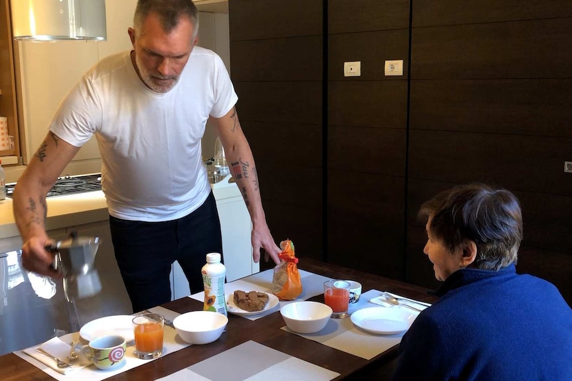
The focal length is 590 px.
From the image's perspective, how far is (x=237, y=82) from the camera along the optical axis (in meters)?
4.31

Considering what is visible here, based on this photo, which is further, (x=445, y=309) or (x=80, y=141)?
(x=80, y=141)

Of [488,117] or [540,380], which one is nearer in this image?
[540,380]

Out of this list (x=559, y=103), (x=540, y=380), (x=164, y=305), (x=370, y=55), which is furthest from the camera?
(x=370, y=55)

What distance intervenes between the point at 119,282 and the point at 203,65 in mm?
1032

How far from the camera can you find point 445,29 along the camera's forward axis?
3.22 metres

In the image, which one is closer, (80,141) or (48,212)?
(80,141)

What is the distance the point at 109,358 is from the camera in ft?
4.21

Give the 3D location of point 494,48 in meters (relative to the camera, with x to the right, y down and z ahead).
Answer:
(1.07, -0.73, 3.05)

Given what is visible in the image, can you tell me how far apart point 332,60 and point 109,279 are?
2.04 meters

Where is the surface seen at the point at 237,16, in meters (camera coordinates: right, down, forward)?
(-0.34, -1.25, 4.24)

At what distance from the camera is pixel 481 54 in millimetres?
3102

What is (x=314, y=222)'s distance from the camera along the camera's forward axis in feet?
13.1

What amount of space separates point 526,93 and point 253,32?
6.44 ft

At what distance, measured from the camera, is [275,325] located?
1537mm

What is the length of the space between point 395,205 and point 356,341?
7.23ft

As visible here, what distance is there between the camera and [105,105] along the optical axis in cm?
183

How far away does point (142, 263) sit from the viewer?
6.55 ft

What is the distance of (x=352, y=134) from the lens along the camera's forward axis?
3.73 m

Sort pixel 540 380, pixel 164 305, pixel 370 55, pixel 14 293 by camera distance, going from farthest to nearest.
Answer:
pixel 370 55 → pixel 14 293 → pixel 164 305 → pixel 540 380

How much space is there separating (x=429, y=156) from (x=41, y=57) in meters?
2.72

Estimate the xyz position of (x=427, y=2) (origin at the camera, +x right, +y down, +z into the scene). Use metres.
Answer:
(0.78, -1.03, 3.27)

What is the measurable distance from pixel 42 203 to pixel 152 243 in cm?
42
